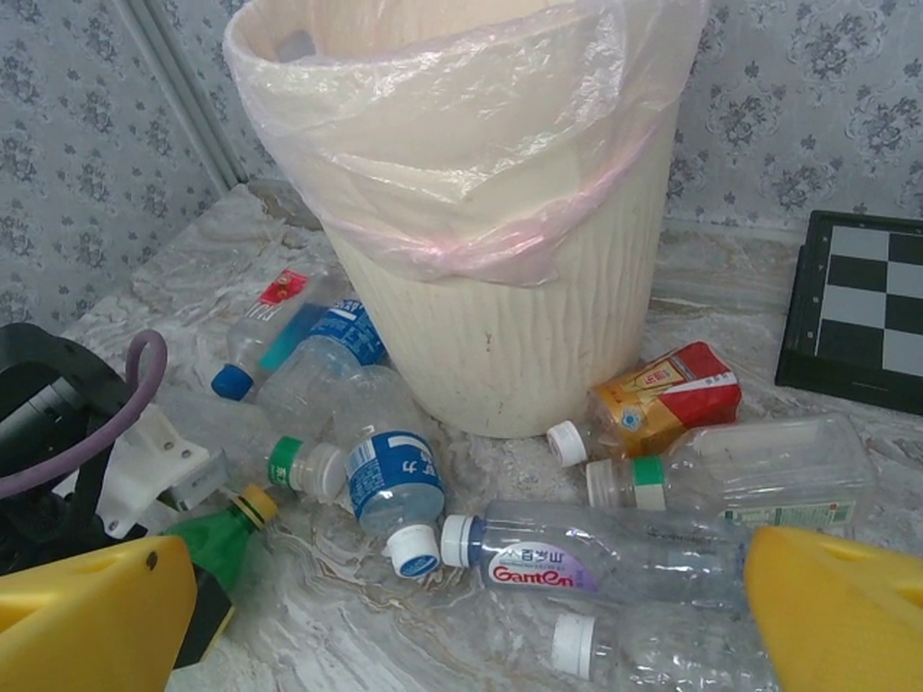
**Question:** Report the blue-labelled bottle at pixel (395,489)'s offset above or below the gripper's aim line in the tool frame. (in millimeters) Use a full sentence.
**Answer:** In the end effector's frame, the vertical correction needed to align with the blue-labelled bottle at pixel (395,489) is 167 millimeters down.

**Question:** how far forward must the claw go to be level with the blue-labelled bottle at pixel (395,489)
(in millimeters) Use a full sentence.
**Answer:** Measured along the approach axis, the fingertips are short of the blue-labelled bottle at pixel (395,489) by 222 millimeters.

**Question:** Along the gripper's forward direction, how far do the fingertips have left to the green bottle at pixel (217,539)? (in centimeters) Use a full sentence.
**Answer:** The along-axis distance from the fingertips to the green bottle at pixel (217,539) works out to 22.3 centimeters.

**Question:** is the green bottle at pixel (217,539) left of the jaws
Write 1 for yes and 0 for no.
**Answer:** 1

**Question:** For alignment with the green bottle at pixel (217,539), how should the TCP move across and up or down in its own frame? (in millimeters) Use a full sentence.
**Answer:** The alignment correction needed for the green bottle at pixel (217,539) in gripper coordinates is 170 millimeters left and 213 millimeters down.

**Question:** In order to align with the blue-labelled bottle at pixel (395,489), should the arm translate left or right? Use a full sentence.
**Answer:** Measured against the claw, the blue-labelled bottle at pixel (395,489) lies left.

